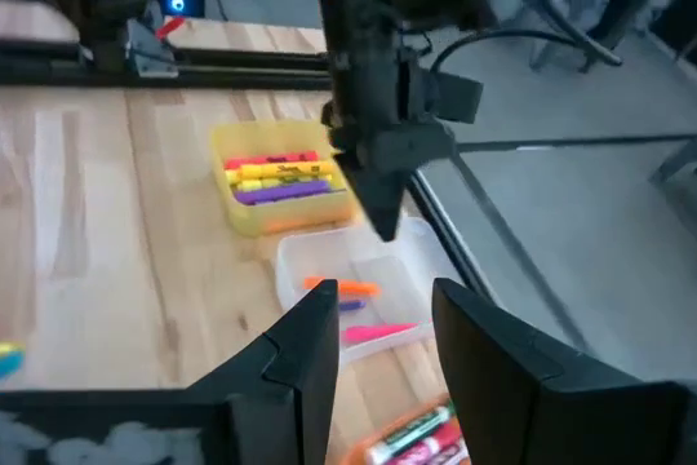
<question>In the end effector's frame, what displacement reaches the green marker? (in m)</question>
<answer>Right: 0.04 meters, down: 0.26 meters, forward: 0.20 meters</answer>
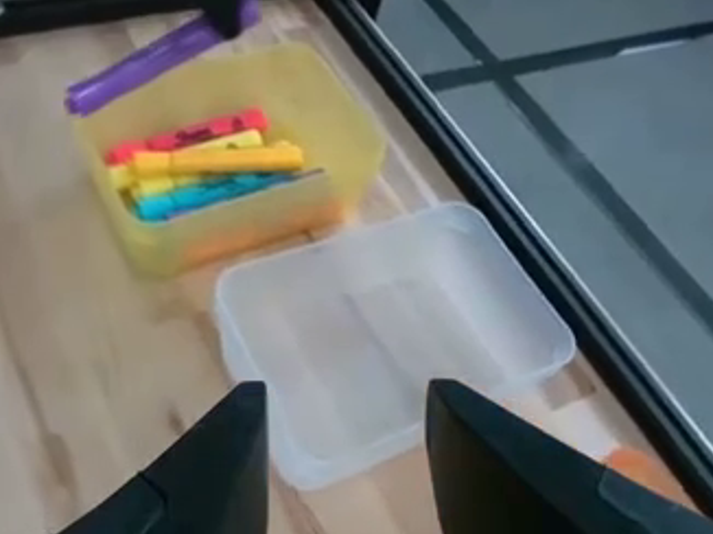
<question>In the end effector's frame, what displacement reaches the purple marker at (193, 38)? (in m)</question>
<answer>Left: 0.07 meters, up: 0.05 meters, forward: 0.32 meters</answer>
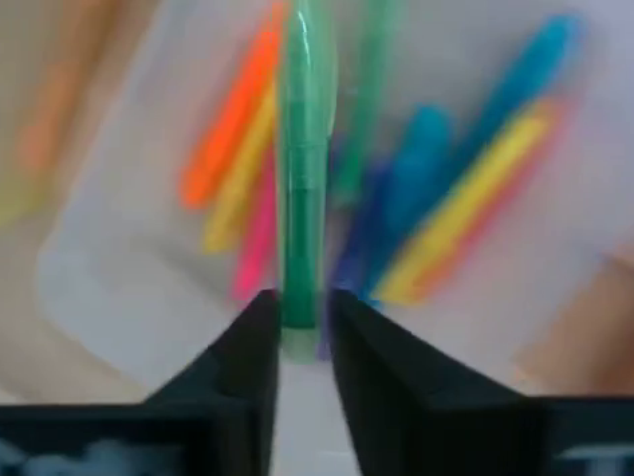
<question>In the end effector's frame, what displacement reaches the green marker at (357, 140)? (in m)</question>
<answer>Right: 0.02 meters, up: 0.03 meters, forward: 0.08 meters</answer>
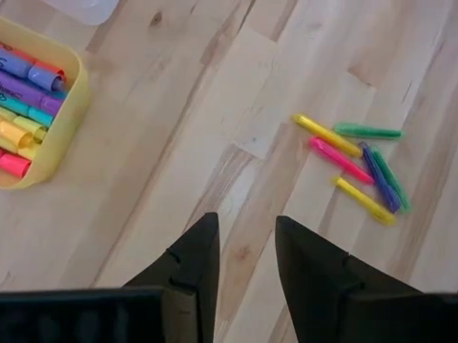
<question>In the end effector's frame, what displacement reaches the yellow bin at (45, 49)? (in m)</question>
<answer>Left: 0.17 meters, up: 0.07 meters, forward: 0.20 meters</answer>
